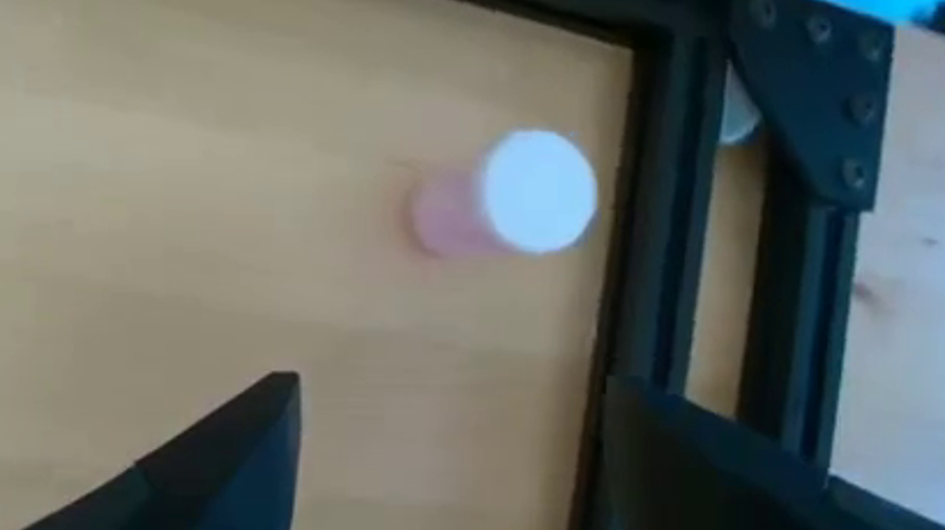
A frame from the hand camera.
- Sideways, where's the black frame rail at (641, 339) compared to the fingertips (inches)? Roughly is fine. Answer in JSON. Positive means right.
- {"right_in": 3}
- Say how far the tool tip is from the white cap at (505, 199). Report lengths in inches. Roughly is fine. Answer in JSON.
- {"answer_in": 3}
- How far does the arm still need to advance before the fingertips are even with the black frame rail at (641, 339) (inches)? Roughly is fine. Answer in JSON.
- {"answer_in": 4}
